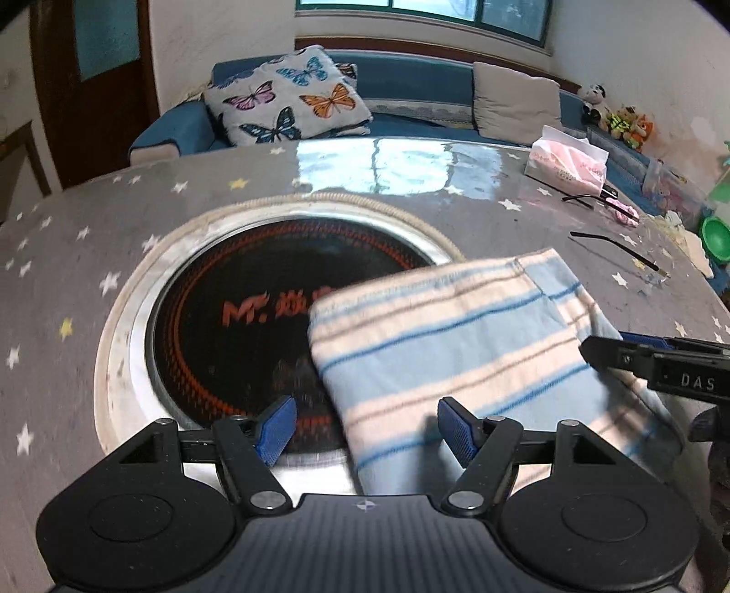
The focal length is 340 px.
The range from the camera to the spot at (x=163, y=350) is 0.214 metres.
The distance between the camera and the spot at (x=292, y=339) comes out to 0.227 metres.
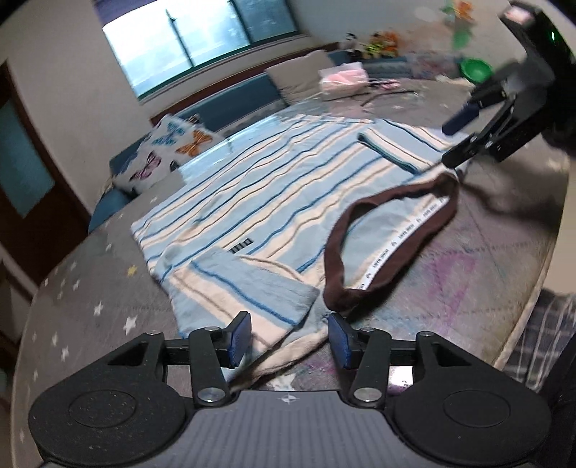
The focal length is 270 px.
The range from the camera to the spot at (x=348, y=178) is 0.299 metres.
The distance between the camera and the spot at (x=173, y=75) comes out to 2.074 metres.
